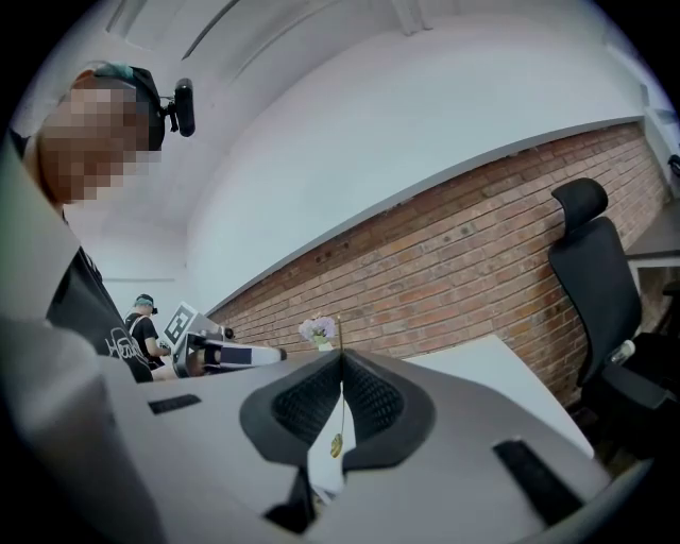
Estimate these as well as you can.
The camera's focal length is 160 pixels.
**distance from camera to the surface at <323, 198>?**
around 763mm

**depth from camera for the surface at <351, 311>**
around 837mm

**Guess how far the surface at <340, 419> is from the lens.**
around 554mm

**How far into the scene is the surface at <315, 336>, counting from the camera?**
around 618mm

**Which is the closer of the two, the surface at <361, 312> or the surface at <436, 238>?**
the surface at <436, 238>

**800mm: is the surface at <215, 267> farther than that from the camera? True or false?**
true

